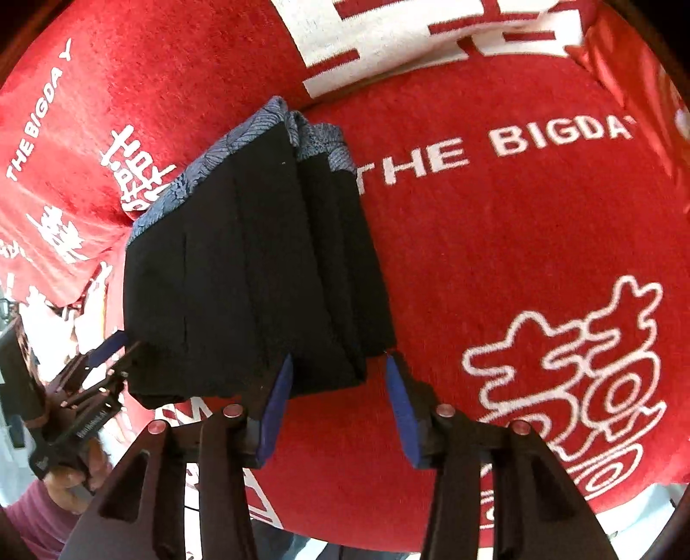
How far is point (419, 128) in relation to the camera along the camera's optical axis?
16.9 centimetres

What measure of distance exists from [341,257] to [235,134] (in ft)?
0.42

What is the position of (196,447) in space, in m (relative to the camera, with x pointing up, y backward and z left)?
(-0.048, -0.063, 0.045)

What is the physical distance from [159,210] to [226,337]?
0.16 m

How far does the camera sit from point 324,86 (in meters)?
0.18

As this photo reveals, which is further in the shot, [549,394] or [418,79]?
[418,79]

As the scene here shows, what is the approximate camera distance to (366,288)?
0.489 ft

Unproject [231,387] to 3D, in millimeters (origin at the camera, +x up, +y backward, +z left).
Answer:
(-61, -154, 70)

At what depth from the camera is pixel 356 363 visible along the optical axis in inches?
5.17

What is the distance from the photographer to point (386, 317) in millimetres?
150

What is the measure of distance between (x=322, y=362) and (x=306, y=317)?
0.080 feet

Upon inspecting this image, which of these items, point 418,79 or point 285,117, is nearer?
point 285,117

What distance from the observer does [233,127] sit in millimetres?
214

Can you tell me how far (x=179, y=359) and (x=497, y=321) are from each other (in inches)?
8.90

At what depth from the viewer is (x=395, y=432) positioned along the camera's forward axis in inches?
6.08

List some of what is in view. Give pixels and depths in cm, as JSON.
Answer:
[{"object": "red blanket", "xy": [496, 267], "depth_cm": 13.7}, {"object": "pants", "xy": [242, 276], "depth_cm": 15.0}]

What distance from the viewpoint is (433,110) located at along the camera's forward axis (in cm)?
16.5

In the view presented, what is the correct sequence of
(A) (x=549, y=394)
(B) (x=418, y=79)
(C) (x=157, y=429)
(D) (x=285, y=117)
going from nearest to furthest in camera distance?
1. (C) (x=157, y=429)
2. (A) (x=549, y=394)
3. (D) (x=285, y=117)
4. (B) (x=418, y=79)
